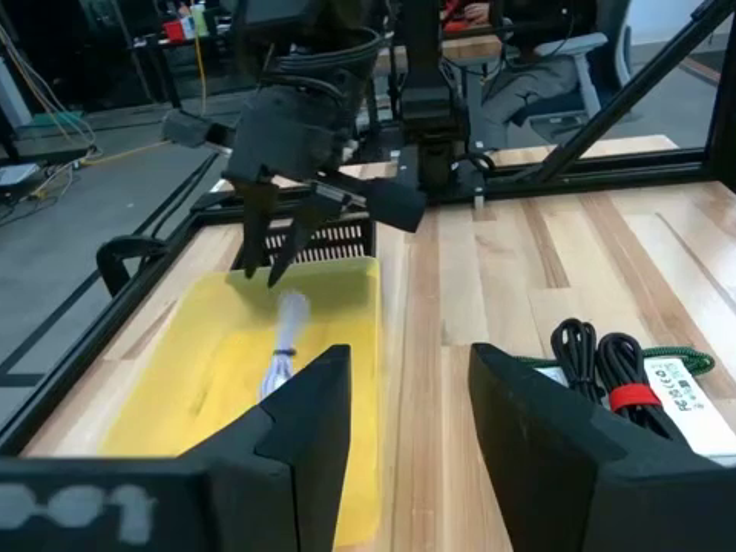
Q: how far away is the surface at (266, 420) from the camera in this shot
A: Close to 70 mm.
Q: how far away is the surface at (22, 229) from the camera in this shot
A: Close to 3373 mm.
Q: how far away is the surface at (261, 184) from the camera in this shot
A: Close to 334 mm.
Q: how far away is the surface at (505, 423) from the camera in this shot
A: Close to 84 mm.
